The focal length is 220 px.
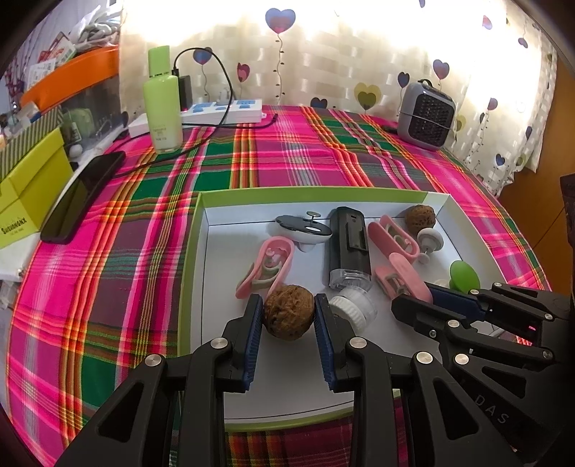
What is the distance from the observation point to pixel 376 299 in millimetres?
143

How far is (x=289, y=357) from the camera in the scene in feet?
0.379

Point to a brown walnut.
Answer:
[288,314]

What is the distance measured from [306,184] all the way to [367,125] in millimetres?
287

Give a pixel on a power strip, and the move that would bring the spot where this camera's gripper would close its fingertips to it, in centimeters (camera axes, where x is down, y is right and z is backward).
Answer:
(223,110), offset (-25.9, -10.6, -17.9)

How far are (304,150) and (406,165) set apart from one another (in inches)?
6.15

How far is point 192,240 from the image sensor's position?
125mm

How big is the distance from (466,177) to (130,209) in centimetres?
53.2

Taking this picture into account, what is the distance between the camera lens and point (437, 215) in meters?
0.204

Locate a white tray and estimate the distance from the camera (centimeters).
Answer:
(201,252), 14.5 centimeters

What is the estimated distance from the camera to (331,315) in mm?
96

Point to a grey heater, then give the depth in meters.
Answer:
[426,115], 0.302 meters

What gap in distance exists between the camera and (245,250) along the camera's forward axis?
16.0 centimetres

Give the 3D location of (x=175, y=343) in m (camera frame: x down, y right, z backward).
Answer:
(0.060, -0.068, -0.112)

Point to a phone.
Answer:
[81,198]

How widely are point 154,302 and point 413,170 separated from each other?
34.0cm

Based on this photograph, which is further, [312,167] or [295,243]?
[312,167]

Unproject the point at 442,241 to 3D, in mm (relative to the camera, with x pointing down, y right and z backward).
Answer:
(-2, 134, -157)

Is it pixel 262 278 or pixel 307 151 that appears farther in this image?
pixel 307 151

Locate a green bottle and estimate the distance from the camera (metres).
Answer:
(162, 104), 0.203 metres

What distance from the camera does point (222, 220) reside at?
0.554 feet

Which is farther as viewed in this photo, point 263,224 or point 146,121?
point 146,121

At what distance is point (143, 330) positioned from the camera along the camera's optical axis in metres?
0.115
